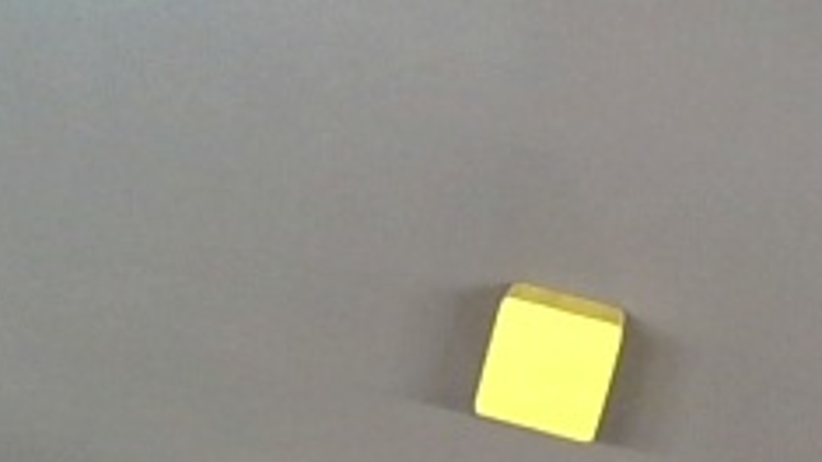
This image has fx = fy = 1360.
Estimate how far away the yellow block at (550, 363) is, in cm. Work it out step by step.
Physical size ≈ 5.5 cm
Edges: (535, 427), (568, 294)
Size in pixels = sqrt((568 - 535)^2 + (427 - 294)^2) = 137 px
Depth = focal length * physical size / size in pixels = 1360 * 5.5 / 137 = 54.6 cm
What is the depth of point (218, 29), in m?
0.571
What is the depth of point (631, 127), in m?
0.571
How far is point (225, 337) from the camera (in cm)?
59.2
